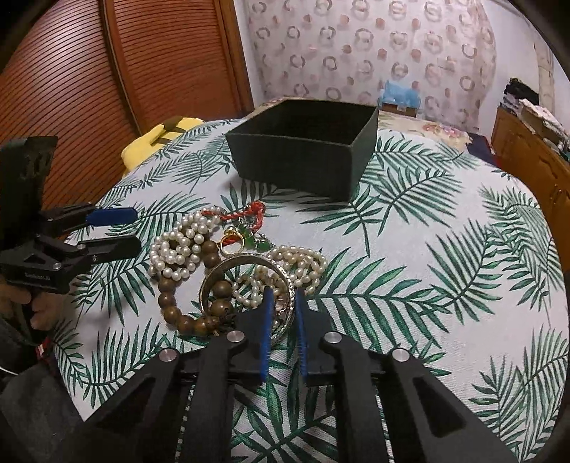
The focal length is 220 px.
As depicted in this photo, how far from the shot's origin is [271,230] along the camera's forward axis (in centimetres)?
18.0

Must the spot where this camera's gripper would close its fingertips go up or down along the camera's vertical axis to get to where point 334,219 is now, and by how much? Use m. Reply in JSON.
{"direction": "up", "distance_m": 0.053}

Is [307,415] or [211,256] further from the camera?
[211,256]

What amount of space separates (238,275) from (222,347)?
0.085 m

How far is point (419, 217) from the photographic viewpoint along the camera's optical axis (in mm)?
165

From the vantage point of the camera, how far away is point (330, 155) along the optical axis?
159mm

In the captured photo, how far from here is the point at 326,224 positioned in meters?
0.175

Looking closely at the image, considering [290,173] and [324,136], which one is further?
[324,136]

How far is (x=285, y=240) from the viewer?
0.171m

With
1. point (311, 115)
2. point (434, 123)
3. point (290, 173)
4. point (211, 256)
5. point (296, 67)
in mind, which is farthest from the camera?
point (296, 67)

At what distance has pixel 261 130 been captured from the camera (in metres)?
0.238

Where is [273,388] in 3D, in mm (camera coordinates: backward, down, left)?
(-103, 83, 6)

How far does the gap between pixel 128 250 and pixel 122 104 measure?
0.914 metres

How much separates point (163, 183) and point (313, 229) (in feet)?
0.749

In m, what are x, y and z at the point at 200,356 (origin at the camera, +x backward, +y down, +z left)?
(-0.069, 0.043, 0.031)

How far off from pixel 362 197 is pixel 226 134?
0.474ft

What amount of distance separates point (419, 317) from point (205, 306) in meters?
0.138

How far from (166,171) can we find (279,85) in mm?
2127

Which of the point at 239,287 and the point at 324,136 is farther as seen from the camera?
the point at 324,136

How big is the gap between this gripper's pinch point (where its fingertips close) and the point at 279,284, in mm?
12

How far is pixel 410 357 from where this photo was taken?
6.2 cm

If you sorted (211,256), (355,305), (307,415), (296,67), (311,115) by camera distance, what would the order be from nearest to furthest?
(307,415) < (355,305) < (211,256) < (311,115) < (296,67)

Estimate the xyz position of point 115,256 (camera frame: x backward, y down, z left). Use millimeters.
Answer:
(-126, 12, 122)

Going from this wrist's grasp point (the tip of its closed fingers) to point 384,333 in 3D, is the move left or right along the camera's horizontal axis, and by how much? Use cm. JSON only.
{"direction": "right", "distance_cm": 5.9}

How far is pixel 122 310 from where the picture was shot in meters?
0.147

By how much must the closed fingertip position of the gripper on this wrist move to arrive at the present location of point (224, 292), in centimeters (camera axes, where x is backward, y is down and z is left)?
(-0.7, -0.3, 3.9)

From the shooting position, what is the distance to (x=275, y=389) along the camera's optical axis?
0.335ft
